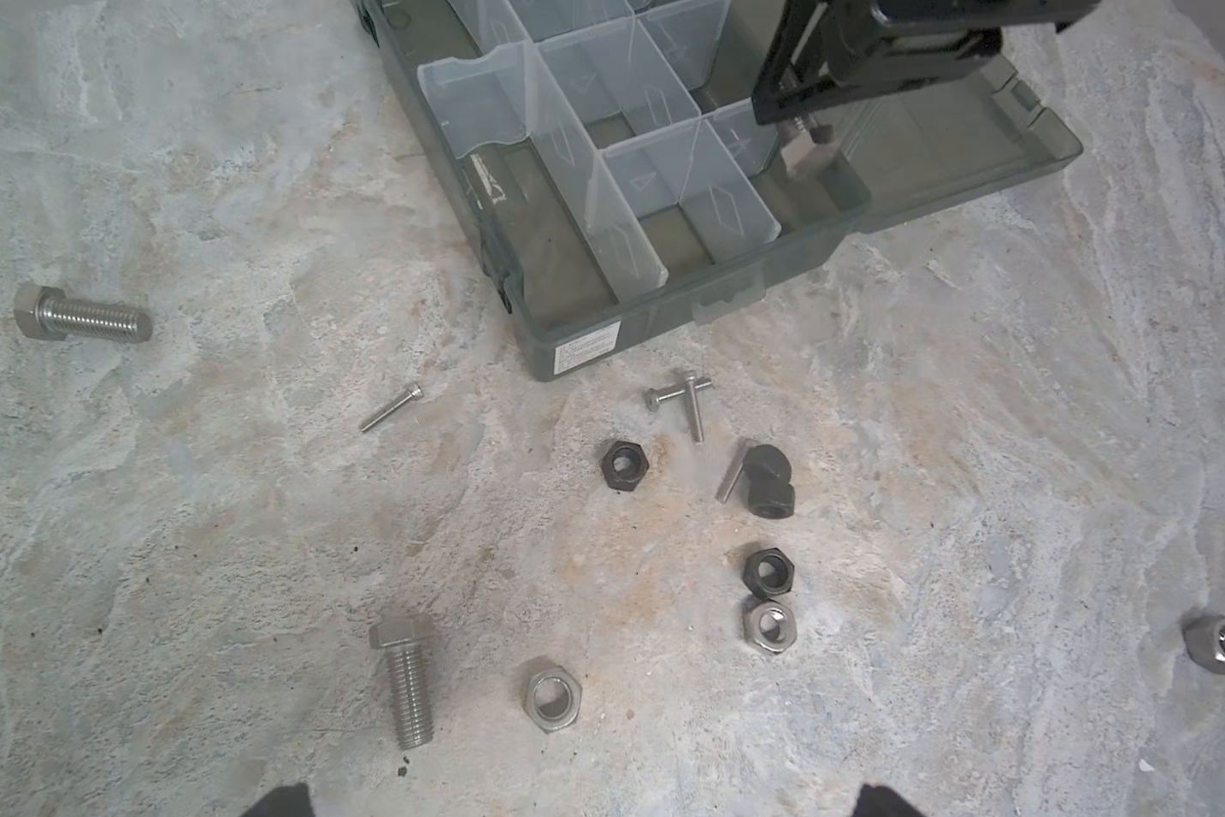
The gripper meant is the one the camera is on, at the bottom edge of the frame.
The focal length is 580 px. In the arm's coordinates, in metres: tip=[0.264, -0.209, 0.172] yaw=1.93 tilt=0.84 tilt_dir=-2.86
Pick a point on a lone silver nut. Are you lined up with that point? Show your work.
Lone silver nut: pixel (1219, 642)
Spot straight below the gripper: (545, 758)
Gap right in the picture ≈ 0.329 m
Gap up in the picture ≈ 0.044 m
Picture right, in the arm's axes = (cos(yaw), sin(yaw)) = (cos(1.93), sin(1.93)) = (-0.352, 0.936)
Picture up, in the arm's axes = (-sin(yaw), cos(yaw)) = (-0.936, -0.352)
Move = gap right · picture right + gap up · picture up = 0.329 · (-0.352, 0.936) + 0.044 · (-0.936, -0.352) = (-0.157, 0.292) m
Target = tip + move = (0.264, -0.209) + (-0.157, 0.292) = (0.107, 0.083) m
Length of the move = √((-0.157)² + 0.292²) = 0.332 m
Lined up (within 0.02 m)? 0.332 ≥ 0.02, so no
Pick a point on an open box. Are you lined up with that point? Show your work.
Open box: pixel (676, 312)
Spot straight below the gripper: (545, 758)
Gap right in the picture ≈ 0.060 m
Gap up in the picture ≈ 0.187 m
Picture right, in the arm's axes = (cos(yaw), sin(yaw)) = (cos(1.93), sin(1.93)) = (-0.352, 0.936)
Picture up, in the arm's axes = (-sin(yaw), cos(yaw)) = (-0.936, -0.352)
Move = gap right · picture right + gap up · picture up = 0.060 · (-0.352, 0.936) + 0.187 · (-0.936, -0.352) = (-0.196, -0.010) m
Target = tip + move = (0.264, -0.209) + (-0.196, -0.010) = (0.068, -0.219) m
Length of the move = √((-0.196)² + (-0.010)²) = 0.196 m
Lined up (within 0.02 m)? 0.196 ≥ 0.02, so no
